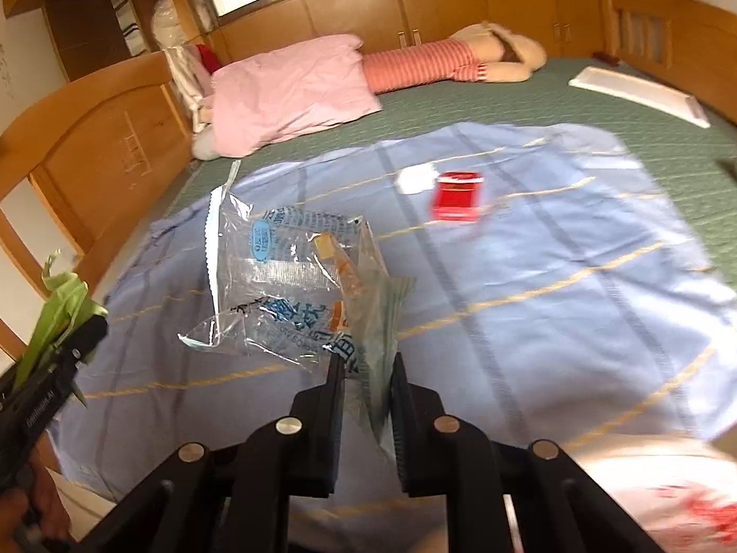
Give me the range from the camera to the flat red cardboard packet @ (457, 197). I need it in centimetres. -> 41 centimetres
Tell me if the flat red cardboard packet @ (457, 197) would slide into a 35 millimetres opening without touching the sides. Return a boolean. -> False
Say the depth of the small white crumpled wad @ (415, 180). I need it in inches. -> 18 inches
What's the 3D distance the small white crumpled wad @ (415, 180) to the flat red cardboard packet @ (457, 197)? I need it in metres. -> 0.08 metres
